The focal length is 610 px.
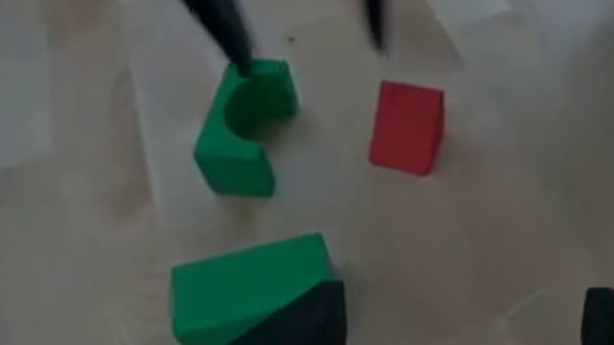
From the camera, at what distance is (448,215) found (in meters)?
0.269

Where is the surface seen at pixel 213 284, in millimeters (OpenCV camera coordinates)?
(-34, 43, 237)

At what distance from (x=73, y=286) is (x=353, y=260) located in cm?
12.4

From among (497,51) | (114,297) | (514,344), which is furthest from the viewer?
(497,51)

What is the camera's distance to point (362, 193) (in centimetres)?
28.4

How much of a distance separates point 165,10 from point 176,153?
0.378 feet

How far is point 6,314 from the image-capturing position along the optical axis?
281 mm

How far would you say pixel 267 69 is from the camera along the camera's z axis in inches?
11.82

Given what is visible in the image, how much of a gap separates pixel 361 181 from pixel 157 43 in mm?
159

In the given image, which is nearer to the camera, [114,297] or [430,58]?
[114,297]

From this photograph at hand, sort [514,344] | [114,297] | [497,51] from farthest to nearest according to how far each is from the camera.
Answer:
[497,51] → [114,297] → [514,344]

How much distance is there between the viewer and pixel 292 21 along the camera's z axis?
0.365m

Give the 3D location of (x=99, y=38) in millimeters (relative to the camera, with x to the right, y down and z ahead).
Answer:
(-119, -78, 384)

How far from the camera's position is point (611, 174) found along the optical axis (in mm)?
265

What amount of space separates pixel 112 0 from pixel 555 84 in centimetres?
27.2

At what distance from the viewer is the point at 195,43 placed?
1.205ft

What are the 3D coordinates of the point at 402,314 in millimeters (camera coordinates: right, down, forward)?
(39, 58, 245)

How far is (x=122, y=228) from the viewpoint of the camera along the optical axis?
29.7cm

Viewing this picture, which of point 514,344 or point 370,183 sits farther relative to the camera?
point 370,183

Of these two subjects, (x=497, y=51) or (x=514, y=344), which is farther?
(x=497, y=51)

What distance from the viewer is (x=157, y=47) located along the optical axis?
0.370 metres

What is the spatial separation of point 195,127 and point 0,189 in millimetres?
98

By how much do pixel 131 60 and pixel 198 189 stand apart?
107 mm
